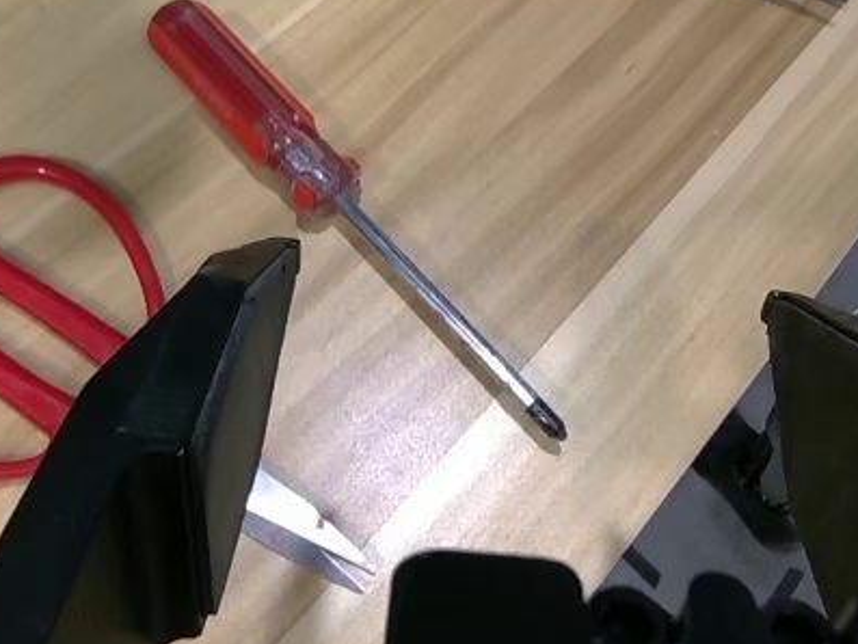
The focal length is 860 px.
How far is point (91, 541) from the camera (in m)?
0.07
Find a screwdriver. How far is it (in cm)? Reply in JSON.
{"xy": [273, 128], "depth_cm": 25.9}
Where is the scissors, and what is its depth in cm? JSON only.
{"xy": [286, 524], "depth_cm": 22.0}
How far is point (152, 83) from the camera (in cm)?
28.7
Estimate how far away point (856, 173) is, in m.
0.27
